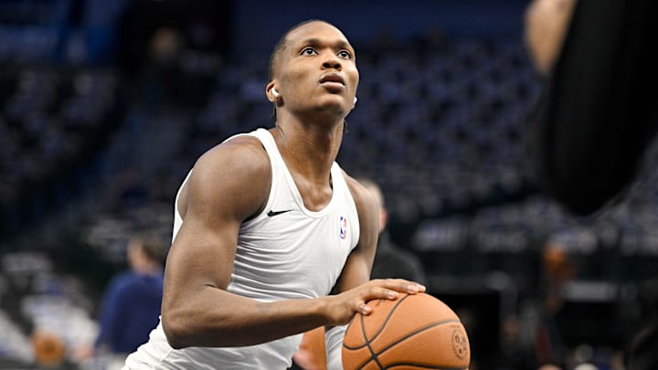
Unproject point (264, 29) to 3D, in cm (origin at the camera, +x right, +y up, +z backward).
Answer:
(-174, 420, -5412)

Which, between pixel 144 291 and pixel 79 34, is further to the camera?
pixel 79 34

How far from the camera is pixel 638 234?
23.1 meters

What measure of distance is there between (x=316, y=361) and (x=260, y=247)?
2.04m

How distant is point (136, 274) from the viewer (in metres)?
15.3

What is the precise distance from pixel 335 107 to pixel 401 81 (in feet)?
129

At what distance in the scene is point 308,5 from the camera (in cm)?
5468

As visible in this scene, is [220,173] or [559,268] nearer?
[220,173]

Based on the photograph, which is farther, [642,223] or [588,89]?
[642,223]

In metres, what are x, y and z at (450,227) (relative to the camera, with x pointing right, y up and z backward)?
(1.61, -0.56, -26.69)

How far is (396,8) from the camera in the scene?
54.6m

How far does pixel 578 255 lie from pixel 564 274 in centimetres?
158

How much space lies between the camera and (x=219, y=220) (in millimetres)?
6033

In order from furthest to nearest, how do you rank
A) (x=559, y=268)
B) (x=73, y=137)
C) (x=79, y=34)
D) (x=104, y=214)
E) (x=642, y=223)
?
(x=79, y=34) → (x=73, y=137) → (x=104, y=214) → (x=642, y=223) → (x=559, y=268)

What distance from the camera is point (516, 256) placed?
21.9 m

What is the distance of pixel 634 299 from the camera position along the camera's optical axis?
64.2ft

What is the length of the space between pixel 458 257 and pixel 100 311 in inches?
161

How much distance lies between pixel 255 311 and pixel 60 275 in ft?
59.5

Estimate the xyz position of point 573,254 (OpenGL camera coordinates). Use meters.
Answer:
(2.72, -0.77, -22.28)

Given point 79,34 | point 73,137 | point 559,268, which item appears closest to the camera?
point 559,268

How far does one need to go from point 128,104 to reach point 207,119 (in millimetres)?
1712

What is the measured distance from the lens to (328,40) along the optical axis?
22.5 feet

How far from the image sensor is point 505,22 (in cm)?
5330
